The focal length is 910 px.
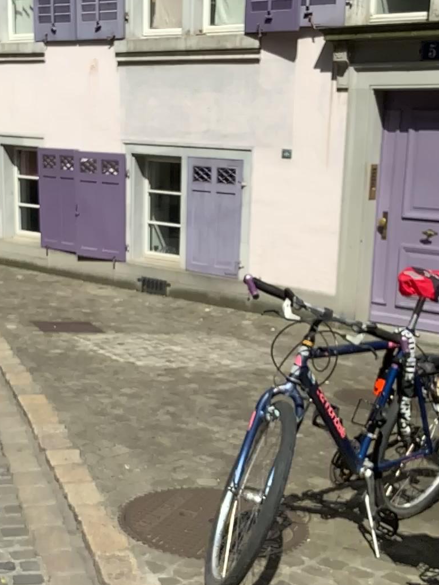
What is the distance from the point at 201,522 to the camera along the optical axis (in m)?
3.42

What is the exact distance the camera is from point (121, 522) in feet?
11.1

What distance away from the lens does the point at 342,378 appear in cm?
315

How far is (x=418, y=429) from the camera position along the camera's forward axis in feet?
10.8

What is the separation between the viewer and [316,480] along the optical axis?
385cm

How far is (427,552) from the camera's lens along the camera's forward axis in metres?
3.29

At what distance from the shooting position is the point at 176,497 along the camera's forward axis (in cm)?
367
